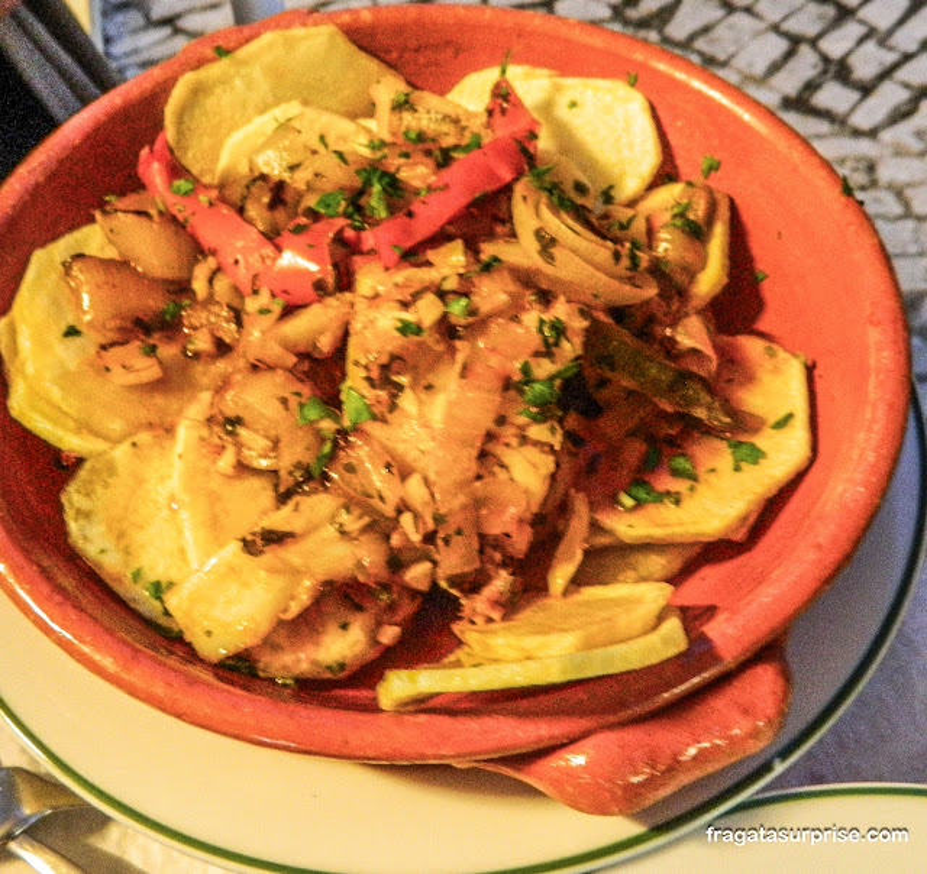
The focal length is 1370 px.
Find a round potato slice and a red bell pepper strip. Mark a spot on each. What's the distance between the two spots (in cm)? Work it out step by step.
Round potato slice: at (265, 88), depth ≈ 33.2 cm
Red bell pepper strip: at (242, 238), depth ≈ 30.4 cm
Difference across the image ≈ 4.0 cm
Depth difference = 33.2 − 30.4 = 2.8 cm
Straight-line distance = √(difference across the image² + depth difference²) = √(4.0² + 2.8²) = 4.9 cm
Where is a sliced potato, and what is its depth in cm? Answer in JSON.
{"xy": [533, 669], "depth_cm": 25.1}
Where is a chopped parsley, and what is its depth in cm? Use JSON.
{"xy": [643, 495], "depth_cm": 28.9}
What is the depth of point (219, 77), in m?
0.328
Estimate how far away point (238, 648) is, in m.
0.274
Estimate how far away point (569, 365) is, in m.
0.279
